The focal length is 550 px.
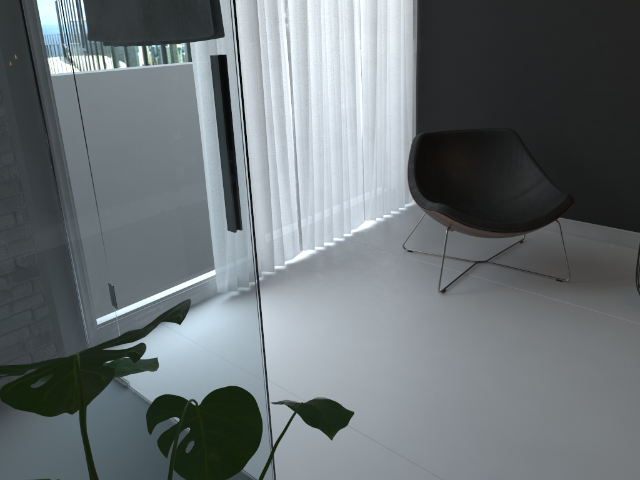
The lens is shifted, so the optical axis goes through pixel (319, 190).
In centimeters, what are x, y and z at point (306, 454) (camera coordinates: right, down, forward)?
(-4, 85, 178)

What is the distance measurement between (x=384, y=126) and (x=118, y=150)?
269cm

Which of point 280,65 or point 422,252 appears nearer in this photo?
point 280,65

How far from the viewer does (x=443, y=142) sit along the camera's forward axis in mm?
3210

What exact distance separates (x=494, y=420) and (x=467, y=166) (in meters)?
1.64

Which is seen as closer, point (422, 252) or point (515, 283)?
point (515, 283)

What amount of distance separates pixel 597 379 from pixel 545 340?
29 cm

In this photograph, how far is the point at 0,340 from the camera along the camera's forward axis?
38.4 inches

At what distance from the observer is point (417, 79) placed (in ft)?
12.7

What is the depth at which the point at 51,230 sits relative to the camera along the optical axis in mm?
1010

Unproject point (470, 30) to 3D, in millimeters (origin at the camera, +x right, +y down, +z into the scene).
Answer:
(958, -1014, 3503)

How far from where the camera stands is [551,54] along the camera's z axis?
10.5 feet

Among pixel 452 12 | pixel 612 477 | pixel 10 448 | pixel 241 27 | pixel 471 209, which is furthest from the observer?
pixel 452 12

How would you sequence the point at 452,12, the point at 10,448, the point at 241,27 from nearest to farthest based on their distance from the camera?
the point at 10,448 < the point at 241,27 < the point at 452,12

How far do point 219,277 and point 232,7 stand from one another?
63cm

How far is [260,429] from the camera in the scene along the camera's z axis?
0.98 m

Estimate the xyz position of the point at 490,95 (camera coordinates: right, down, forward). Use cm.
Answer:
(109, -61, 353)

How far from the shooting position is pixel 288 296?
2.81 meters

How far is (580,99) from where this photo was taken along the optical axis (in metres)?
3.17

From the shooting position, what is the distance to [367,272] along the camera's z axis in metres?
3.03

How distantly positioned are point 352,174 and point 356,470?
2.03 metres

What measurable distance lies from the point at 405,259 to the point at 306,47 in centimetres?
131

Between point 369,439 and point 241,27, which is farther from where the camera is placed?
point 241,27
